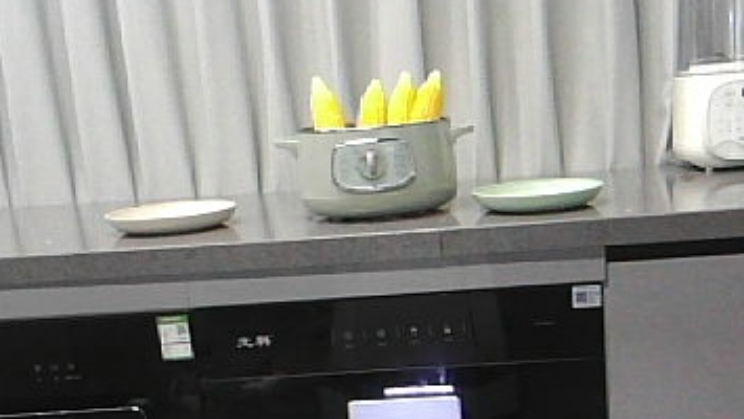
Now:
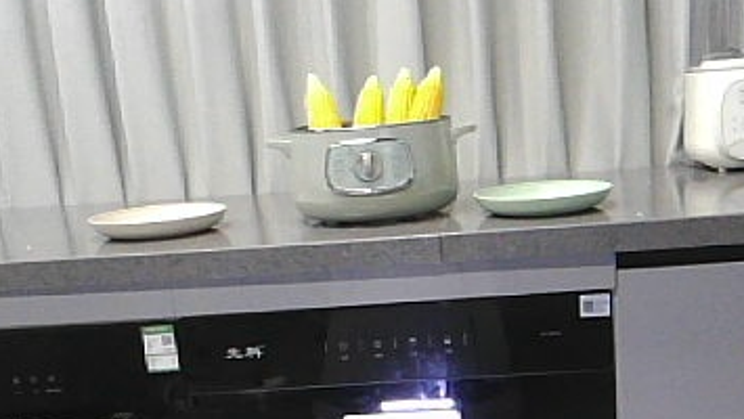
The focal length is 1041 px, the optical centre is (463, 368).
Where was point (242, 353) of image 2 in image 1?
[252, 341]
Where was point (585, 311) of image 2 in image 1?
[578, 301]
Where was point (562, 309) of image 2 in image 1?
[556, 299]
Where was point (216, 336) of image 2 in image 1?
[228, 326]
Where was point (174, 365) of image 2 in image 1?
[188, 353]
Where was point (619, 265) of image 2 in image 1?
[609, 258]
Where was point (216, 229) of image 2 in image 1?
[227, 225]
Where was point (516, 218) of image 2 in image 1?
[512, 214]
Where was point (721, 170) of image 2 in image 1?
[708, 170]
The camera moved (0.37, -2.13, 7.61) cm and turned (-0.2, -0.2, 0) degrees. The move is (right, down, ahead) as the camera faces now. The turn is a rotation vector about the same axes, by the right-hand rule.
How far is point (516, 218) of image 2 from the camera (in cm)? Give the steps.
In image 1: (512, 214)
Lens distortion: small
Without the rotation = (512, 214) rotated by (0.2, 0.2, 0) degrees = (516, 210)
Parallax in y = 210 - 218 = -8 px, too small to triangulate
Estimated depth ≈ 140.1 cm
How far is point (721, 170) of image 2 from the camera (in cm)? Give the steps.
In image 1: (708, 170)
Lens distortion: small
Without the rotation = (708, 170) rotated by (0.2, 0.2, 0) degrees = (712, 166)
Parallax in x = 712 - 721 = -9 px, too small to triangulate
Estimated depth ≈ 174.9 cm
